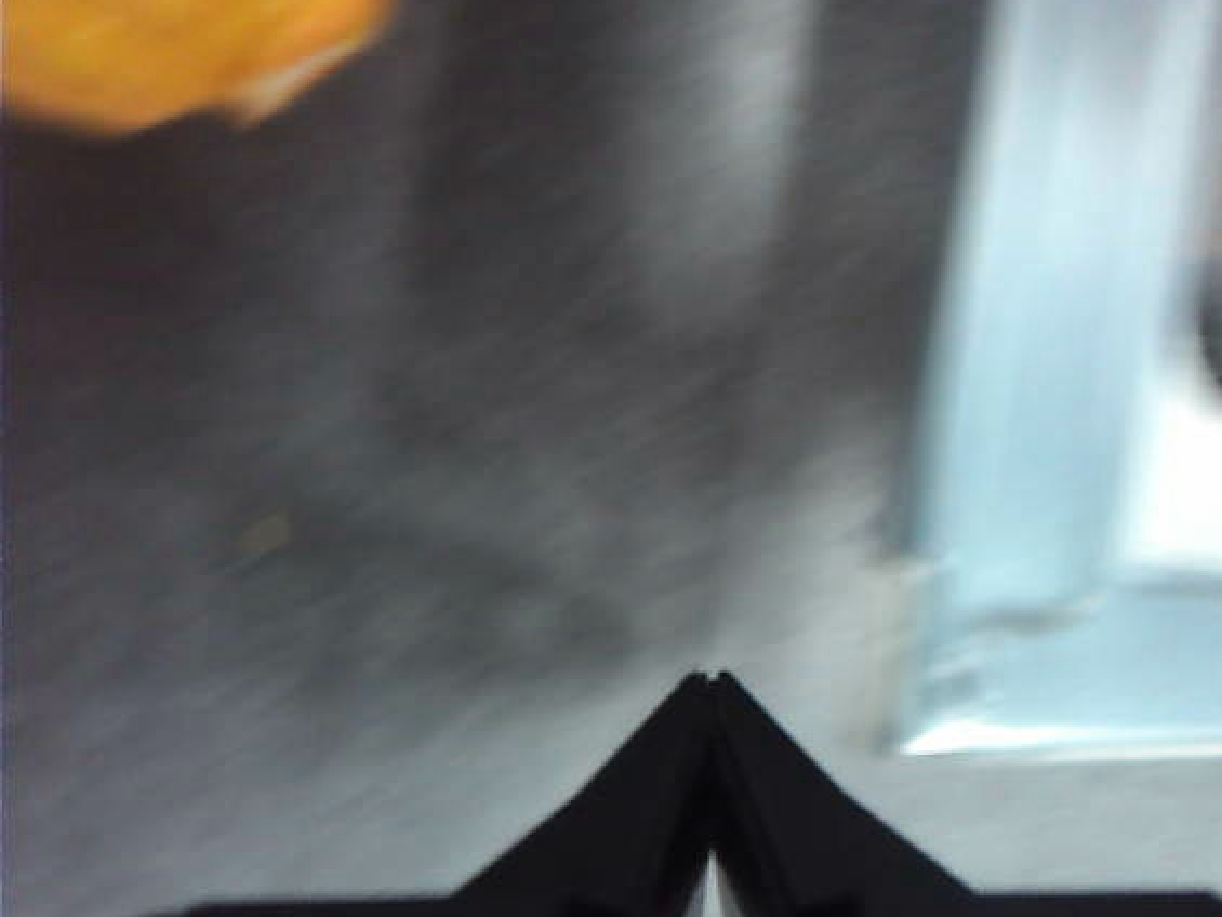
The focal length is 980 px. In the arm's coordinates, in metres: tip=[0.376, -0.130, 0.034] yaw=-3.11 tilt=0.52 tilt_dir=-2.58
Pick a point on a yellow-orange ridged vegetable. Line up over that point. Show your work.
Yellow-orange ridged vegetable: at (171, 42)
Spot straight below the gripper: (647, 696)
Gap right in the image ≈ -0.055 m
Gap up in the image ≈ 0.072 m
Image right, in the arm's axes = (cos(yaw), sin(yaw)) = (cos(-3.11), sin(-3.11)) = (-1.000, -0.032)
Image up, in the arm's axes = (-sin(yaw), cos(yaw)) = (0.032, -1.000)
Move = gap right · image right + gap up · image up = -0.055 · (-1.000, -0.032) + 0.072 · (0.032, -1.000) = (0.057, -0.070) m
Goal = tip + move = (0.376, -0.130) + (0.057, -0.070) = (0.433, -0.200) m
Distance to move = √(0.057² + (-0.070)²) = 0.090 m
Lined up to begin with (within 0.02 m)? 0.090 ≥ 0.02, so no
